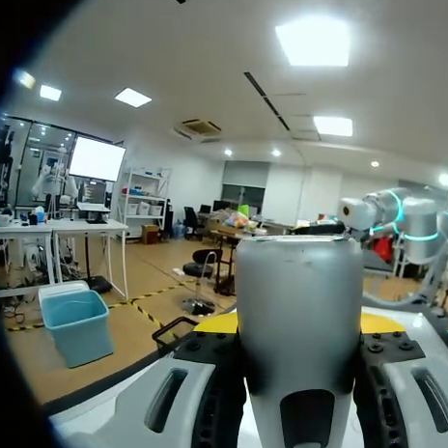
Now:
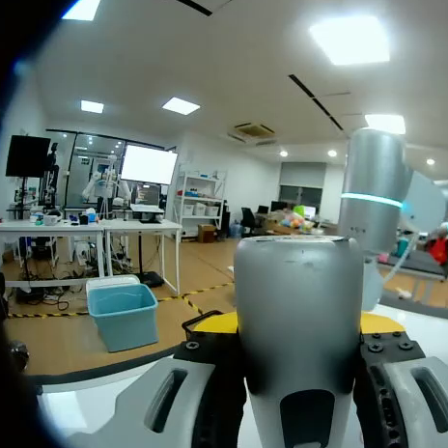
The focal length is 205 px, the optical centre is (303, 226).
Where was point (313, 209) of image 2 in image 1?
[255, 208]
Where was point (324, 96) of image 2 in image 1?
[276, 95]
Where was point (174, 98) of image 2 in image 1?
[127, 89]
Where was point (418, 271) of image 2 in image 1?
[367, 269]
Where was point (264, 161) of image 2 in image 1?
[208, 159]
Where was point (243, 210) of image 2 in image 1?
[186, 209]
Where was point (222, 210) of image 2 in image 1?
[165, 210]
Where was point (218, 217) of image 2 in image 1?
[161, 217]
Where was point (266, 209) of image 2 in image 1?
[208, 208]
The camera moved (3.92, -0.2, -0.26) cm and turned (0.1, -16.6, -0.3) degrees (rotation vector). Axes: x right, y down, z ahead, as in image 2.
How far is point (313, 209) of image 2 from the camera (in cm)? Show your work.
Match in image 1: (255, 208)
Lens distortion: small
Without the rotation = (255, 208) rotated by (-0.1, 16.6, 0.3) degrees = (315, 209)
Disparity in x = 315 − 313 = 2 px, too small to triangulate
Estimated depth ≈ 537.2 cm
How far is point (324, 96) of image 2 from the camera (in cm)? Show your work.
Match in image 1: (276, 95)
Lens distortion: too large to triangulate
Estimated depth ≈ 236.2 cm
